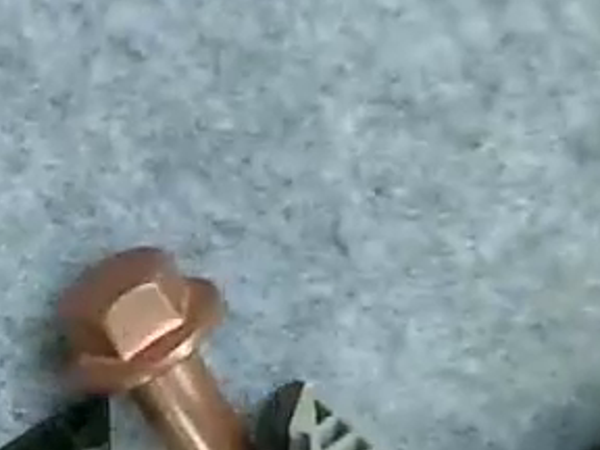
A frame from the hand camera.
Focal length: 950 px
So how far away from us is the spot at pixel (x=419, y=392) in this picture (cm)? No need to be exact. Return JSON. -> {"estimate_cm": 14}
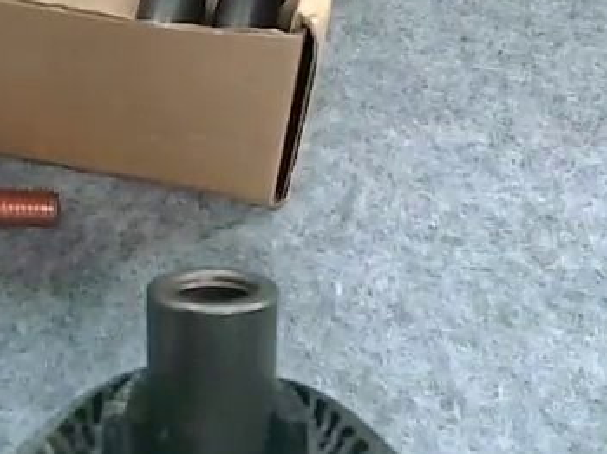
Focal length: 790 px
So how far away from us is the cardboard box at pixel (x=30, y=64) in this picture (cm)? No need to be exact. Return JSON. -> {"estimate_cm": 16}
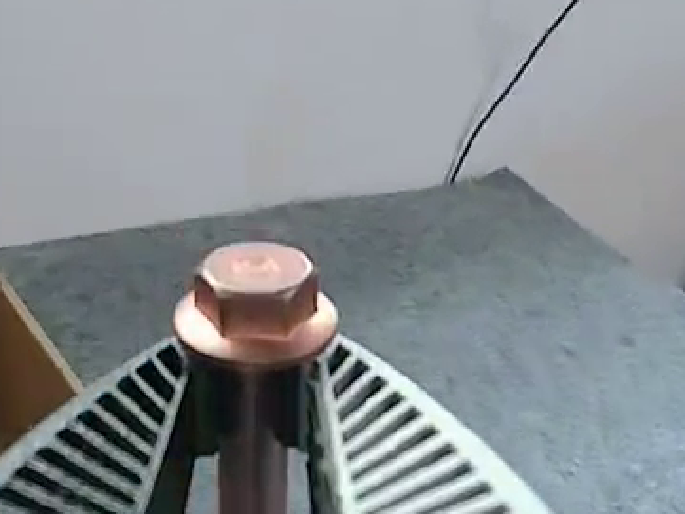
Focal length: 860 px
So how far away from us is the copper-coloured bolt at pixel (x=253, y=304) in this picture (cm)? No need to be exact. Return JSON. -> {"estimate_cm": 12}
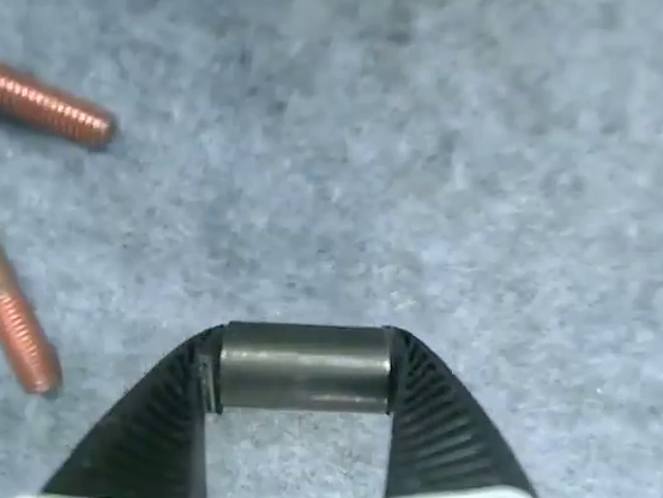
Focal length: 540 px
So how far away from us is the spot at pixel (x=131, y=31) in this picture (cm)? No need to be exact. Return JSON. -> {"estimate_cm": 11}
